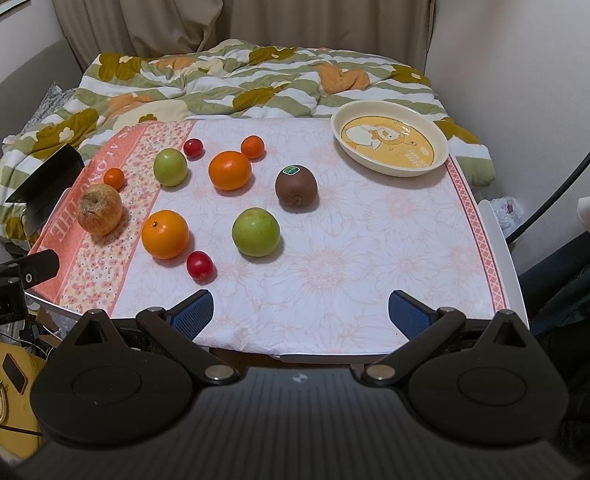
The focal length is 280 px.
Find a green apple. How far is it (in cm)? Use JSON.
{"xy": [254, 230], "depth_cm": 28.5}
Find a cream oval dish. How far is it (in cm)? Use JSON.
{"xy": [388, 137], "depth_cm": 44.2}
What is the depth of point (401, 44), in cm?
124.2
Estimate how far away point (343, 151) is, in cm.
42.3
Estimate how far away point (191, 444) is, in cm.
3.4
